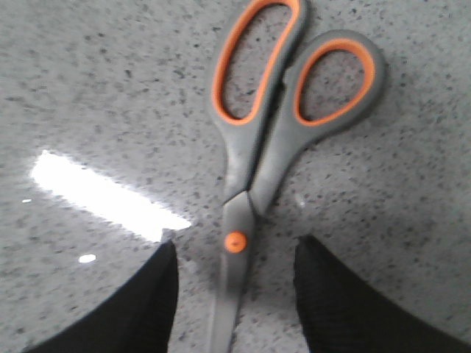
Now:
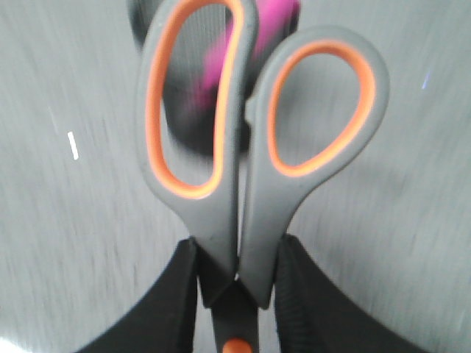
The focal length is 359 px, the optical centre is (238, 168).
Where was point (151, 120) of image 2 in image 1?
moved
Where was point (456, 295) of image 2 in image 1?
out of view
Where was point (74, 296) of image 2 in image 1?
[60, 103]
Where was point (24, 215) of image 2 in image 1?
out of view
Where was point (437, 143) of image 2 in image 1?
out of view
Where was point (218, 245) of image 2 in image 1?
moved
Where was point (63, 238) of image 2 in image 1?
[37, 32]
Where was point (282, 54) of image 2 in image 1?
moved
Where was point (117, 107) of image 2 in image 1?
out of view
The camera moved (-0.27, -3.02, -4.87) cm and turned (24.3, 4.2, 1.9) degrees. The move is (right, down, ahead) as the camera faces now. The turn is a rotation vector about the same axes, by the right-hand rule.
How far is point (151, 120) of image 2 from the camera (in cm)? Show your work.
In image 1: it moved, so can't triangulate
Depth by eye: about 10.8 cm
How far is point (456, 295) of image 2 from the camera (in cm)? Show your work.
In image 1: out of view, so can't triangulate
Depth by eye: about 22.3 cm
